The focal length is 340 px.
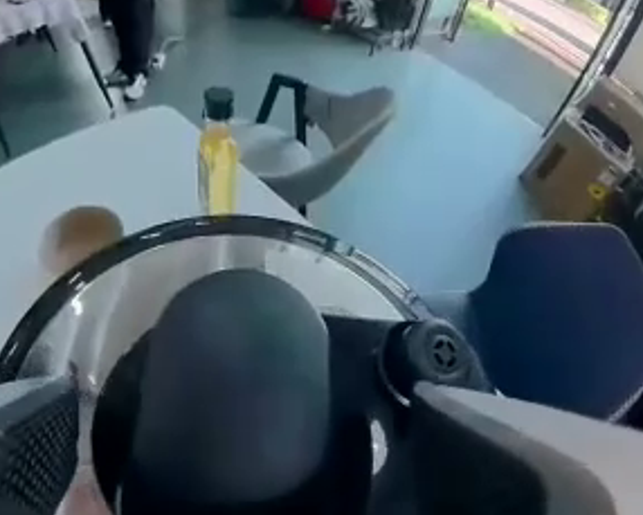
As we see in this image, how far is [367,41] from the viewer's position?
325.9cm

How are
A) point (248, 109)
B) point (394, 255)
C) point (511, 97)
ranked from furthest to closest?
point (511, 97) > point (248, 109) > point (394, 255)

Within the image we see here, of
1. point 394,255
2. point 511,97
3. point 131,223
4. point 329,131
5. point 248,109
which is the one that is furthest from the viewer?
point 511,97

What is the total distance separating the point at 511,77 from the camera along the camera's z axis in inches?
137.80

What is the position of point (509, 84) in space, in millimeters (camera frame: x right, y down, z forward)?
(2124, -1795, 3359)

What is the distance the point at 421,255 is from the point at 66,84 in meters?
2.82

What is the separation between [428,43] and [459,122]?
1697mm

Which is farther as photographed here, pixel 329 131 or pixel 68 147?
pixel 329 131

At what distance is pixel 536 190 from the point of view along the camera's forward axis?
89.08 inches

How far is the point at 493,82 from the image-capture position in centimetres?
328.4

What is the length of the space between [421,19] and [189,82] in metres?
2.50

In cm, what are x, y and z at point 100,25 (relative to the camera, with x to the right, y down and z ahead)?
(-227.1, -250.6, 262.4)

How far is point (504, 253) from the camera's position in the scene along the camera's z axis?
85.8cm

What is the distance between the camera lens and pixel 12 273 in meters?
0.41

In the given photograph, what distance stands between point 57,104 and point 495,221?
3072 mm

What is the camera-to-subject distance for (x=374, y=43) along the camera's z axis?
3.14m

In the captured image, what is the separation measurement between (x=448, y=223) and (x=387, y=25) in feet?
7.91

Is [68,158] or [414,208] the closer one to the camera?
[68,158]

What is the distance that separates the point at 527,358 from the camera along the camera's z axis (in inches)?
32.78

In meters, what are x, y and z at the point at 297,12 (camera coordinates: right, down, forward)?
(-0.154, -2.934, 3.510)

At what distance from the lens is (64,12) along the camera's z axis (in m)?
1.21

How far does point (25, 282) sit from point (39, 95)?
252.9 cm
